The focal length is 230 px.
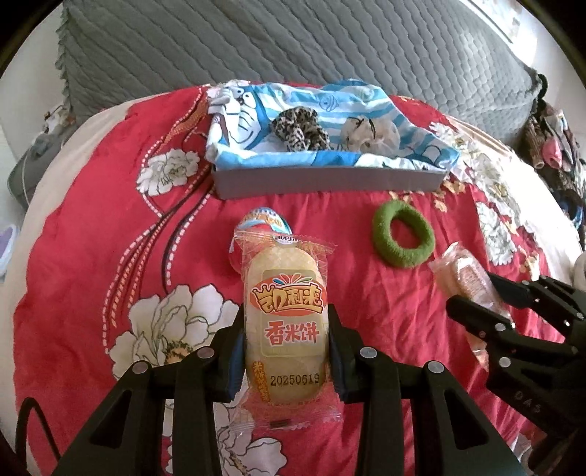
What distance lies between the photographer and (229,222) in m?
0.22

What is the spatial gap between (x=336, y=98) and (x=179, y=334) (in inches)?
16.36

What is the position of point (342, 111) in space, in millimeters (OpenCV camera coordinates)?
(97, -256, 350)

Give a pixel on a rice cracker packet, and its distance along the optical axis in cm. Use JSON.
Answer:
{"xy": [286, 330], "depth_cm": 9.0}

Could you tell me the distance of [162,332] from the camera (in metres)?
0.15

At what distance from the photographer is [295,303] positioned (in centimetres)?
9.6

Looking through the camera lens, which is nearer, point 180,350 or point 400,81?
point 180,350

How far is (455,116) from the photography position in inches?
23.25

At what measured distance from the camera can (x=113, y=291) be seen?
16.0cm

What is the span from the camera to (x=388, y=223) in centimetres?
20.6

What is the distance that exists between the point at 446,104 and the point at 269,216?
2.873ft

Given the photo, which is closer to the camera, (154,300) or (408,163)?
(154,300)

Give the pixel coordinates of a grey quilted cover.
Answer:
(293,44)

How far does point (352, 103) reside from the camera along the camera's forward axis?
1.103 feet

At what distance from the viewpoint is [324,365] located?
0.282ft

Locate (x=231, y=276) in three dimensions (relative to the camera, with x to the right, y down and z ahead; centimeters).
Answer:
(-5.0, 2.1, 18.9)

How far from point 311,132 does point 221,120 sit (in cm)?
11.6

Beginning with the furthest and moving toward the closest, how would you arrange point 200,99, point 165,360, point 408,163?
point 200,99 > point 408,163 > point 165,360

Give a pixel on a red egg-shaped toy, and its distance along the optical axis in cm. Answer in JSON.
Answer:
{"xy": [262, 223], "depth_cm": 17.4}

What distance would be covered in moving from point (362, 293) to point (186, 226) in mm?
175
